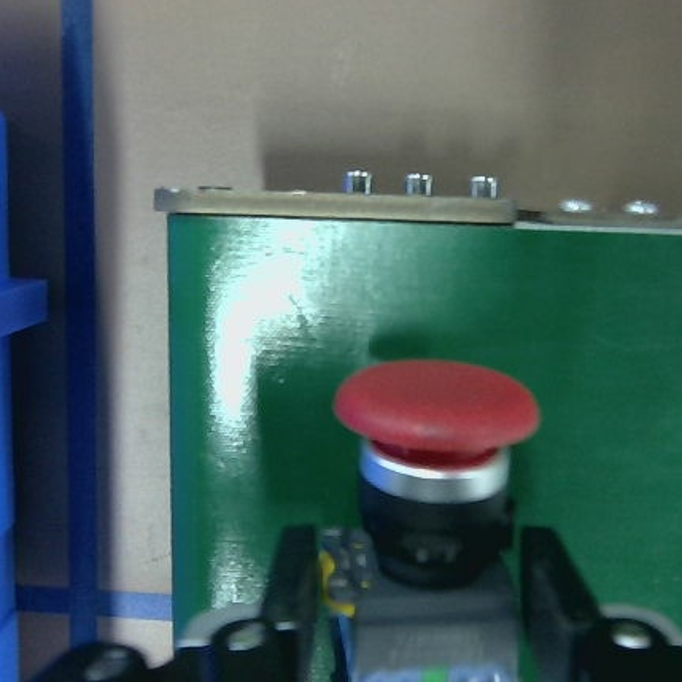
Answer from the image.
> In the wrist camera image, what side-to-side and up-down translation aligns the tool tip with the red button? In inches, please.
0.1in to the left / 1.5in up
> So how far away from us is the red button in this picture? In inches, please.
5.5in
